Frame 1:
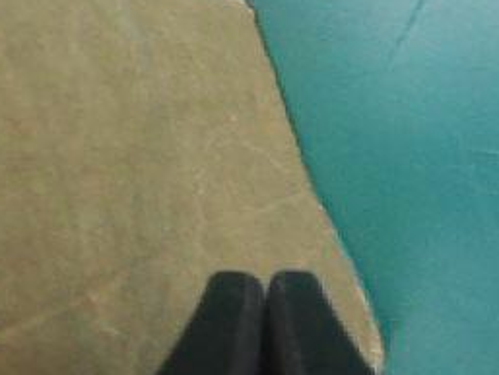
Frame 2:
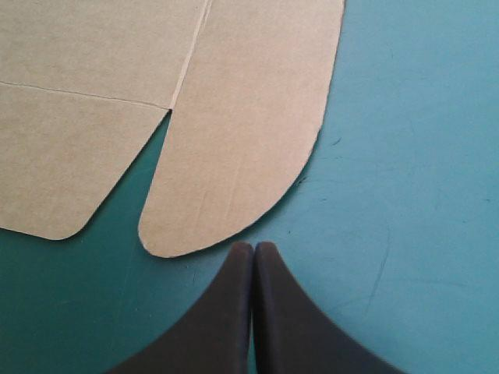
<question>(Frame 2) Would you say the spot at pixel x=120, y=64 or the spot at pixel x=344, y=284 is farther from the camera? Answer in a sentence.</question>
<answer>I'd go with the spot at pixel x=120, y=64.</answer>
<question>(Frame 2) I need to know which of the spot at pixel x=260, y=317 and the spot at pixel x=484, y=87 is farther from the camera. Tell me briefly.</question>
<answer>Probably the spot at pixel x=484, y=87.</answer>
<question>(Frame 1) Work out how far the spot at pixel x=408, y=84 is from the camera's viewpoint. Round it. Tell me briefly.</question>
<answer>Looks like 26 centimeters.</answer>
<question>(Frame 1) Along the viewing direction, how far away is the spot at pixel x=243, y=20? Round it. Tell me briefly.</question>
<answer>Looks like 26 centimeters.</answer>
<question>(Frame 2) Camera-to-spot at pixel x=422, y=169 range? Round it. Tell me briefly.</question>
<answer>Close to 22 centimeters.</answer>
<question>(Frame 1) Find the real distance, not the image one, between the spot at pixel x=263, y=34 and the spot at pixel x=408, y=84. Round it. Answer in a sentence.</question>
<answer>My estimate is 4 centimeters.</answer>
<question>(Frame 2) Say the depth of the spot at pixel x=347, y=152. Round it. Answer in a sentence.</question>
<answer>Its depth is about 23 centimeters.</answer>
